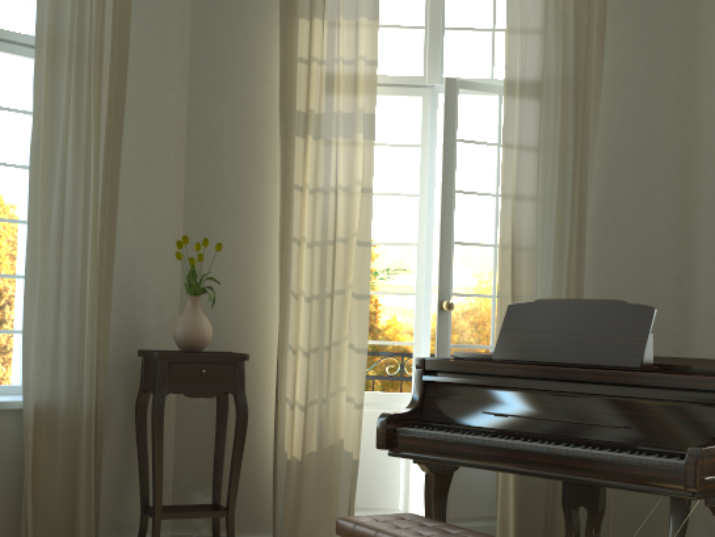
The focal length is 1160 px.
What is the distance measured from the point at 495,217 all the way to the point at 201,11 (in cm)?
203

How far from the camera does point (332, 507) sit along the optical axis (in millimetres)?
6349

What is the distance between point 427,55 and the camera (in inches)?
270

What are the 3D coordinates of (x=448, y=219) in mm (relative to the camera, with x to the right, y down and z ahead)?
(504, -271, 6530)

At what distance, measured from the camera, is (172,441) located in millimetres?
6409

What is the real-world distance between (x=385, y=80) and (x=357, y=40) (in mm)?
517

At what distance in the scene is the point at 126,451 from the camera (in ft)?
20.3

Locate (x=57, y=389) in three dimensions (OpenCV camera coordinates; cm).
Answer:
(-148, 60, 569)

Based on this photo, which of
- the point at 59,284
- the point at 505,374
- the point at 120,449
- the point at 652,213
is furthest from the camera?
the point at 652,213

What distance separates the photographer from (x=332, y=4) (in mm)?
6362

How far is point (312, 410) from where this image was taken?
20.6 ft

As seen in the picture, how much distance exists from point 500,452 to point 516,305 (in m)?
0.74

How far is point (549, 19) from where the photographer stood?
6.43 meters

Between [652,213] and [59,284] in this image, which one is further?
[652,213]

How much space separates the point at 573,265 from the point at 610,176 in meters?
0.61

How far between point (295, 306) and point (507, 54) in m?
1.79

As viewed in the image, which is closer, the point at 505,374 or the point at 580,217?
the point at 505,374

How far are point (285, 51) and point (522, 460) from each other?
2.80 metres

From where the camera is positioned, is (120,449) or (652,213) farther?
(652,213)

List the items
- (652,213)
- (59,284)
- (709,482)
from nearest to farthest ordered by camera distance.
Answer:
(709,482), (59,284), (652,213)

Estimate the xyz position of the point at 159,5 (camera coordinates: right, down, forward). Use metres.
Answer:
(-1.09, -1.44, 6.37)

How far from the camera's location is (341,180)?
20.9 ft

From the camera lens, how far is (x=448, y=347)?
6509mm
